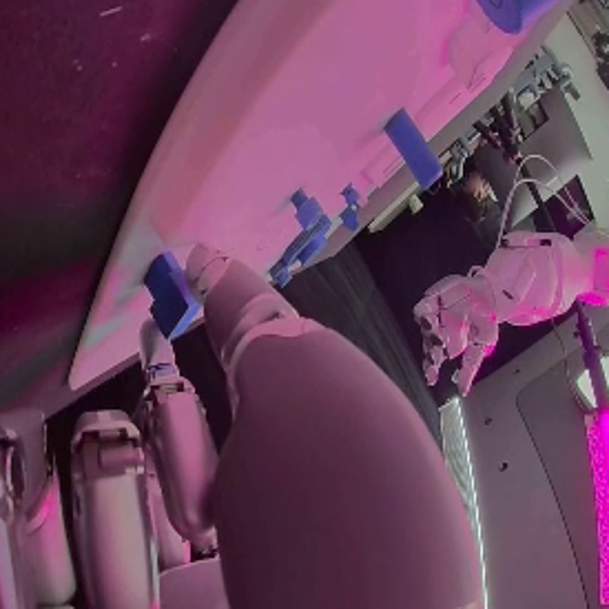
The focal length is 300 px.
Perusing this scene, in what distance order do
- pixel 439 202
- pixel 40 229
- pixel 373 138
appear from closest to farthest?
pixel 40 229 < pixel 373 138 < pixel 439 202

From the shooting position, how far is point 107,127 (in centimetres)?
6.3

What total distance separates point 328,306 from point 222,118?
1.353 meters

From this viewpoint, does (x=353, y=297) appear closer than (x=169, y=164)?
No

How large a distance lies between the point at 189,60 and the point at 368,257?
114.83 inches

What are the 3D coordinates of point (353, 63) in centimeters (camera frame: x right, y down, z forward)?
(1.8, -6.2, 8.9)

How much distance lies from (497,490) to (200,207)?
2410 mm

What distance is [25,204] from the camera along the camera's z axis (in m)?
0.054

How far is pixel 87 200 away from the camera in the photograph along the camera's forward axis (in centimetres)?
7.3

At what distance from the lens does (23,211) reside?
55 mm

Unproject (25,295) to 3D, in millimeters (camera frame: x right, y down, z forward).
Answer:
(-91, -8, 71)

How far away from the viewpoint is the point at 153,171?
0.271ft

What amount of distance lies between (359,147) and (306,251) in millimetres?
149

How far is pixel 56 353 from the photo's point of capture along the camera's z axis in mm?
108

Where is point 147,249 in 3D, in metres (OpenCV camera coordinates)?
(-0.061, -0.020, 0.107)

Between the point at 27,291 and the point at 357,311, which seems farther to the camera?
the point at 357,311

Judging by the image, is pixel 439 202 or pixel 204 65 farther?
pixel 439 202

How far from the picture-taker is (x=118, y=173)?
0.078 m

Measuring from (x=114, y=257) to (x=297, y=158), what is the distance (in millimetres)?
78

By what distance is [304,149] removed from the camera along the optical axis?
117 mm

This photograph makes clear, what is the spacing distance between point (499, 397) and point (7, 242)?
10.721ft

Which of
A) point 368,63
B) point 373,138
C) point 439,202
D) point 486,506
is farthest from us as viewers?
point 439,202

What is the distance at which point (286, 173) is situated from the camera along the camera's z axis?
0.123 m
